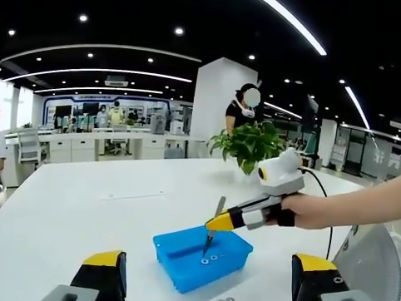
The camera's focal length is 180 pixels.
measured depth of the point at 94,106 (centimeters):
475.4
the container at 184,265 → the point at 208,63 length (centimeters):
397.4
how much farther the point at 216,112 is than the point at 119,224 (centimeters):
287.9
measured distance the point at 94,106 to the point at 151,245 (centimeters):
574.1
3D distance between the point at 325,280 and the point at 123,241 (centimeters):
40.5
